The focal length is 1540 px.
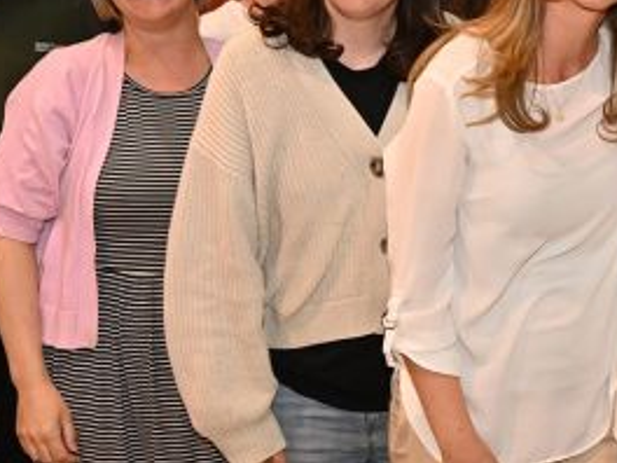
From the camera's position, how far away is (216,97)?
8.93 feet

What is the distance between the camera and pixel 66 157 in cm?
292

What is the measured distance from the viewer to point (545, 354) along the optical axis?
252cm

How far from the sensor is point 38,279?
2985 mm

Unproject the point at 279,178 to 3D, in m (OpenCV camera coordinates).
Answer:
(-0.05, -0.09, 2.71)

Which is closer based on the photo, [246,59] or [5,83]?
[246,59]

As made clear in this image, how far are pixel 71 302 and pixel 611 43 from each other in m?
1.10

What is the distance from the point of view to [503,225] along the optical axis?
2.47 metres

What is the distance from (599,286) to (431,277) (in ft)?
0.97

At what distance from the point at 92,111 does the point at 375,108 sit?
542 mm

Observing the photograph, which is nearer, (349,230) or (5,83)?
(349,230)

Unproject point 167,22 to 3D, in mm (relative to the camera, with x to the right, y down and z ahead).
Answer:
(-261, -387, 2892)

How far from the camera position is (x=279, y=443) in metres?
2.73

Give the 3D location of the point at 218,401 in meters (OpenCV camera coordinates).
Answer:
(-0.16, 0.30, 2.72)

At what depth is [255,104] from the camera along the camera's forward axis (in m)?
2.69

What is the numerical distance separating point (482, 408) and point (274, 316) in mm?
451

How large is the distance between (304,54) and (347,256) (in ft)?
1.18

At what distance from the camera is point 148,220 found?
9.34ft

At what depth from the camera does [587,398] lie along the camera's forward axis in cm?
256

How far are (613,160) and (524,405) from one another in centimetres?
43
